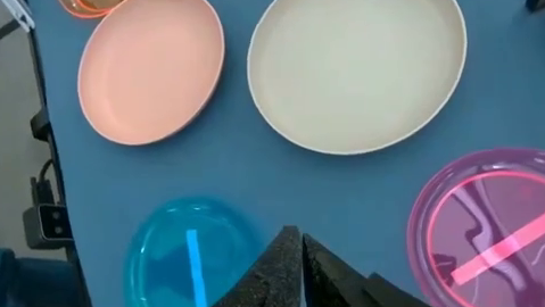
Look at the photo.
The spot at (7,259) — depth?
The estimated depth of the spot at (7,259) from the camera is 693 millimeters.
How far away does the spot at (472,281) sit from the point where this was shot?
The spot at (472,281) sits 299 millimeters from the camera.
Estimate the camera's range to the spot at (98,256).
Looking through the camera, the spot at (98,256) is about 404 millimeters away.
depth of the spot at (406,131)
Measured from the camera, the spot at (406,131) is 320 millimeters away.
